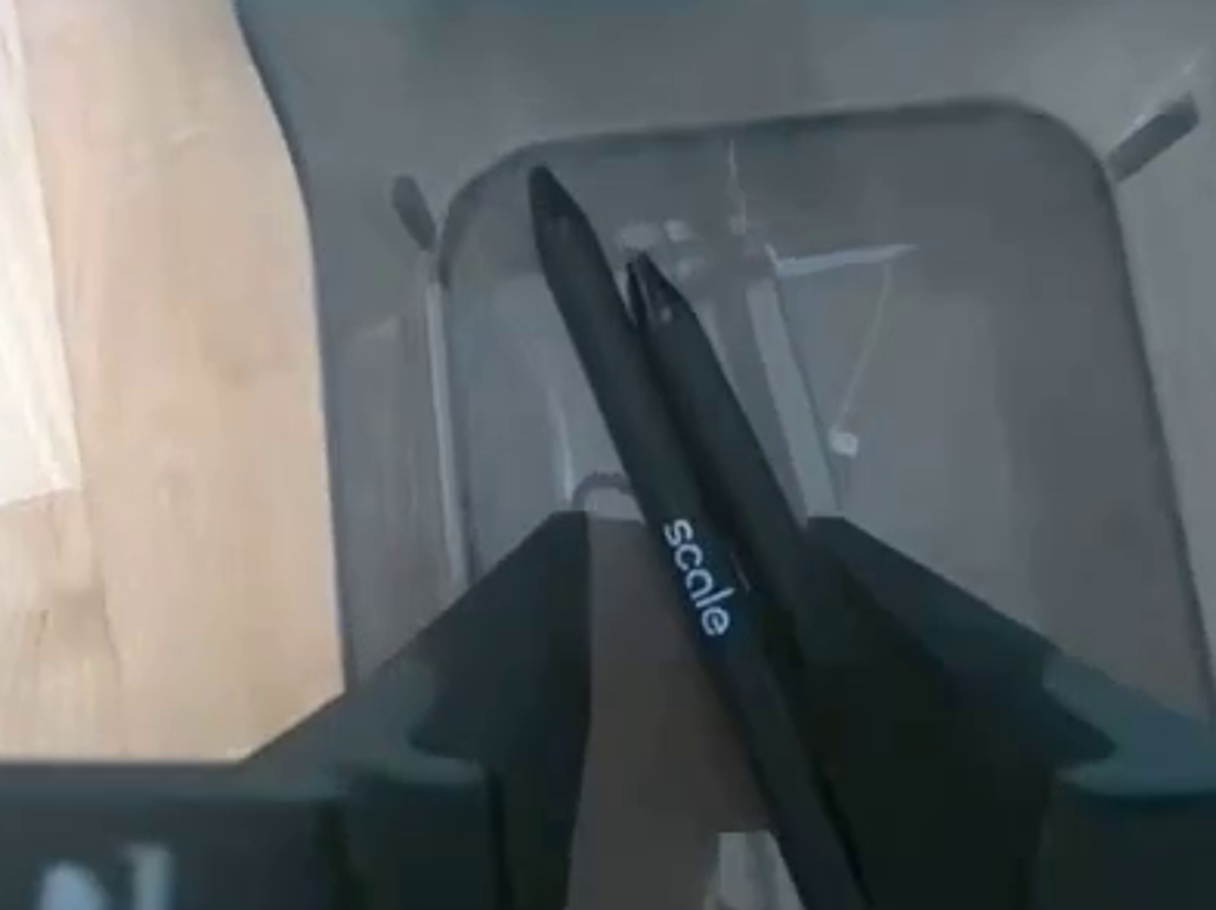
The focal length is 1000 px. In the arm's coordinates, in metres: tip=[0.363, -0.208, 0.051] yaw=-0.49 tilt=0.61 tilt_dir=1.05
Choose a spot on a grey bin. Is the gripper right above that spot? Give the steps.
Grey bin: at (1093, 487)
Spot straight below the gripper: (657, 613)
Error right in the picture ≈ 0.071 m
Error up in the picture ≈ 0.020 m
Picture right, in the arm's axes = (cos(yaw), sin(yaw)) = (cos(-0.49), sin(-0.49)) = (0.882, -0.471)
Picture up, in the arm's axes = (-sin(yaw), cos(yaw)) = (0.471, 0.882)
Move = error right × picture right + error up × picture up = 0.071 × (0.882, -0.471) + 0.020 × (0.471, 0.882) = (0.072, -0.016) m
Goal = tip + move = (0.363, -0.208) + (0.072, -0.016) = (0.435, -0.224) m
Length of the move = √(0.072² + (-0.016)²) = 0.074 m
Lined up (within 0.02 m)? 0.074 ≥ 0.02, so no
